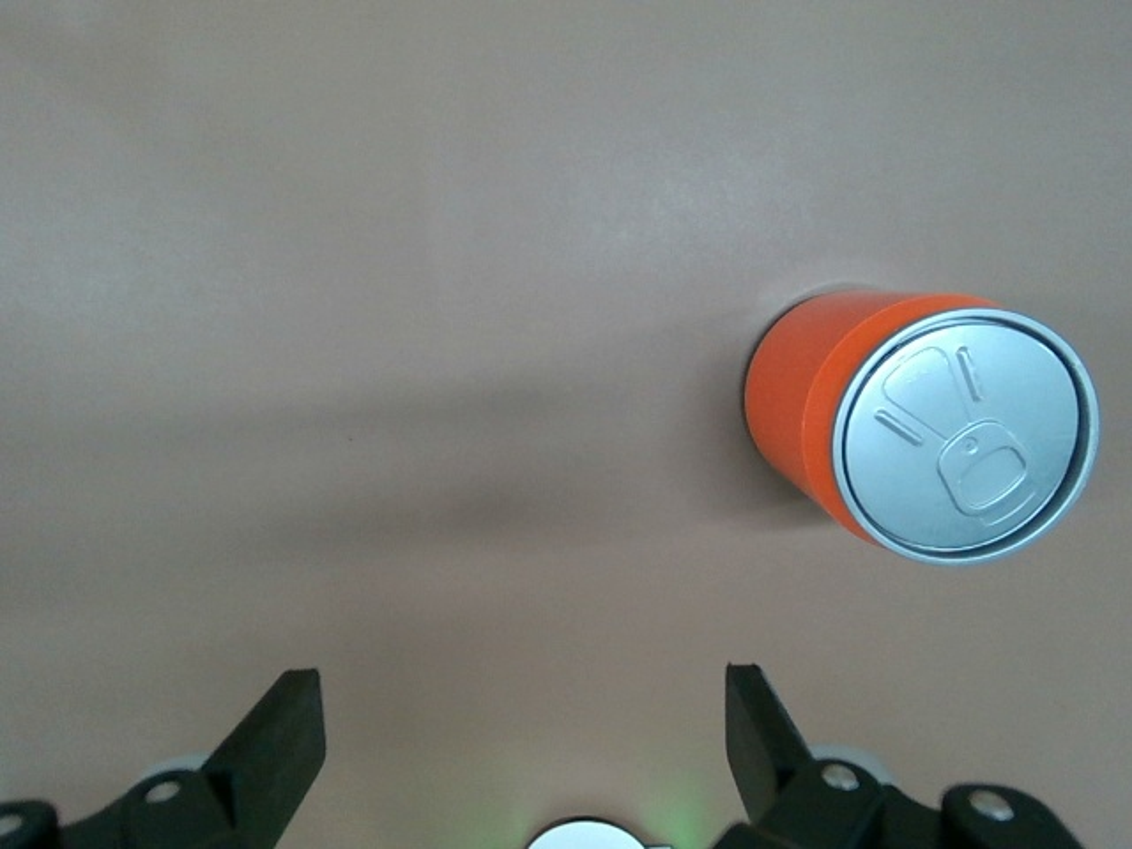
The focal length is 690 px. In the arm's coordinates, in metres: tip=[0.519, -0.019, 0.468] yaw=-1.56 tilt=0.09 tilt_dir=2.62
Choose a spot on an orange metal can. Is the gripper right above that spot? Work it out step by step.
Orange metal can: pixel (920, 430)
Where the gripper would land: (576, 394)
Error right in the image ≈ 0.220 m
Error up in the image ≈ 0.003 m
Image right, in the arm's axes = (cos(yaw), sin(yaw)) = (cos(-1.56), sin(-1.56)) = (0.011, -1.000)
Image up, in the arm's axes = (-sin(yaw), cos(yaw)) = (1.000, 0.011)
Move = error right * image right + error up * image up = 0.220 * (0.011, -1.000) + 0.003 * (1.000, 0.011) = (0.005, -0.220) m
New position = tip + move = (0.519, -0.019) + (0.005, -0.220) = (0.524, -0.239) m
Distance to move = sqrt(0.005^2 + (-0.220)^2) = 0.220 m
Lined up (within 0.02 m)? 0.220 >= 0.02, so no
